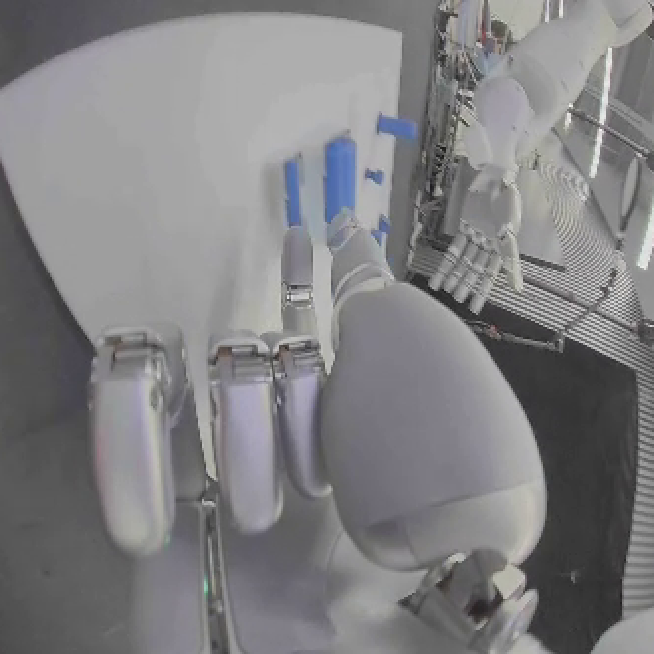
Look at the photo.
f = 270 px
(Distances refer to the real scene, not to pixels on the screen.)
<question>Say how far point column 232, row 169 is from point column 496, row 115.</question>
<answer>~0.353 metres</answer>
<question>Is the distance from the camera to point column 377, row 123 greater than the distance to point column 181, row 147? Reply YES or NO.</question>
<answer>YES</answer>
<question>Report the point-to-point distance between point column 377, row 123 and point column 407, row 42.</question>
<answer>~0.159 metres</answer>
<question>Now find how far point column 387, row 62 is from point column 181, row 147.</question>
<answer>~0.264 metres</answer>
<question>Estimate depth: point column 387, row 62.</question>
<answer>~0.236 metres</answer>
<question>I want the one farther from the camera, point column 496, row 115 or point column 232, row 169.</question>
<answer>point column 496, row 115</answer>
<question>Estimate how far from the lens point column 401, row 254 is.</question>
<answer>~0.698 metres</answer>
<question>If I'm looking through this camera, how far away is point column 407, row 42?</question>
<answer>~0.277 metres</answer>
